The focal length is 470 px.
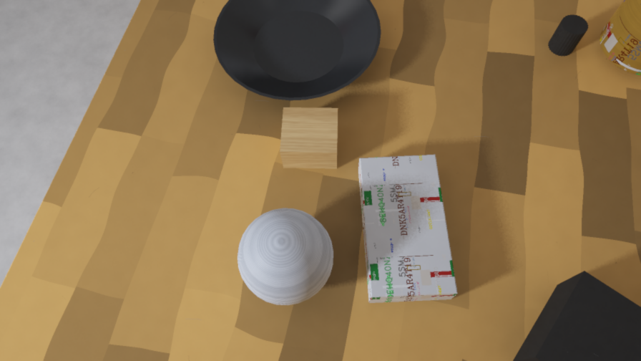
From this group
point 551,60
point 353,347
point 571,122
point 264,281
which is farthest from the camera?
point 551,60

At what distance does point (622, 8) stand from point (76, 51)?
125.2 centimetres

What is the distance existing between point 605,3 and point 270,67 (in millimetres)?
350

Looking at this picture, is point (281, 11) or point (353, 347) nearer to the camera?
point (353, 347)

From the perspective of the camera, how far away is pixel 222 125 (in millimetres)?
439

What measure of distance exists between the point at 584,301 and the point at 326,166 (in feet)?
0.72

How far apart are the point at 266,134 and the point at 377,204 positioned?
4.99 inches

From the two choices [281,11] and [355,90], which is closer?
[355,90]

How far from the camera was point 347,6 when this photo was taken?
18.74 inches

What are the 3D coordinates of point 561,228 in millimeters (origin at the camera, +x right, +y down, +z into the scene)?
(198, 40, 388)

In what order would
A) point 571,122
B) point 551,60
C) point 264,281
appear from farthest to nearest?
point 551,60, point 571,122, point 264,281

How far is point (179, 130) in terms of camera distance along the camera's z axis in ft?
1.44

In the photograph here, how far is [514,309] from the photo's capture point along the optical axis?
362 millimetres

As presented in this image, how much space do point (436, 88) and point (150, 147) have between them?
0.892 ft

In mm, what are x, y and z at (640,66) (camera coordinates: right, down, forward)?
(292, -104, 432)

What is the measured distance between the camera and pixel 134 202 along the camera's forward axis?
1.341 feet

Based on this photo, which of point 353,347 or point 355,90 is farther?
point 355,90

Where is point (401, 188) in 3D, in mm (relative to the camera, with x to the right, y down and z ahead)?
(65, 6, 381)

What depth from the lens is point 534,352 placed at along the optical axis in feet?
1.03

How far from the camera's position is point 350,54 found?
0.46m

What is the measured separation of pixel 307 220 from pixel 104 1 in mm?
1275

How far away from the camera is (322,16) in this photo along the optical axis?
1.591ft

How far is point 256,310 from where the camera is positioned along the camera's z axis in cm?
36.7
